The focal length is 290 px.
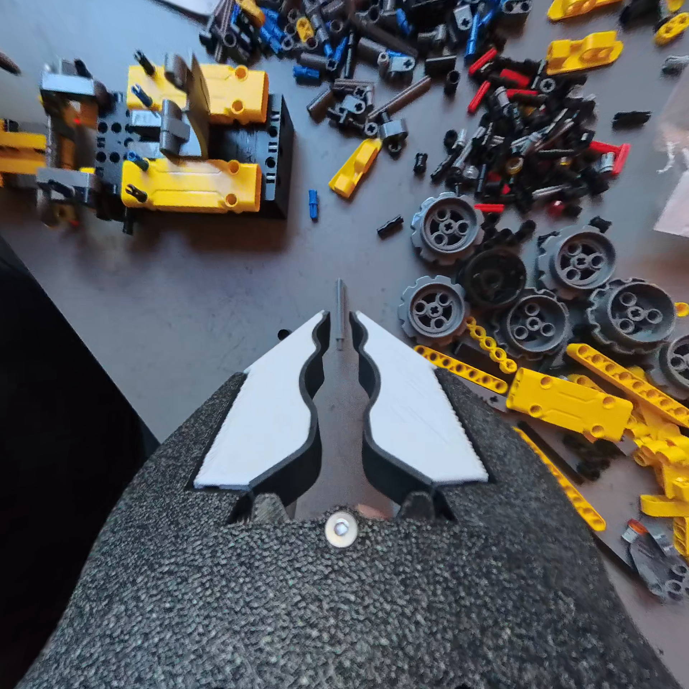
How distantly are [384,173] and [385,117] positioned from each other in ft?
0.092

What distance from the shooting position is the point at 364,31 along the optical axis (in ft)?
0.533

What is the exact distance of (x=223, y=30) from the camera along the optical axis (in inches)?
6.82

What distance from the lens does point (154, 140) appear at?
159 mm

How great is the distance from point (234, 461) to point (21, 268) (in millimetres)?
361

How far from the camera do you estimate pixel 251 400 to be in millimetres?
84

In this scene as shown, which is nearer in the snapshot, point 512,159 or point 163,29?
point 512,159

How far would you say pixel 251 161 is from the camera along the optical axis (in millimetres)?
154

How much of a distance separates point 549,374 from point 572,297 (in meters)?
0.043

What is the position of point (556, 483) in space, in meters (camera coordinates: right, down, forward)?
(0.047, 0.031, 0.064)

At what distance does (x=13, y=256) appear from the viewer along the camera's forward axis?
0.912 ft

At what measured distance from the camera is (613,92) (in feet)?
0.522

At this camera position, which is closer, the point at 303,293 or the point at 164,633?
the point at 164,633

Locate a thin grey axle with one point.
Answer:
(340, 294)

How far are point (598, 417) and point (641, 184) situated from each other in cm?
13.0

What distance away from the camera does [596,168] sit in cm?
15.9

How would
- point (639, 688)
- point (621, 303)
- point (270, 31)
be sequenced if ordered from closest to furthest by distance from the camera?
point (639, 688)
point (621, 303)
point (270, 31)

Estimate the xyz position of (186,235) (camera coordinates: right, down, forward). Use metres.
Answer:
(-0.101, -0.070, 0.185)
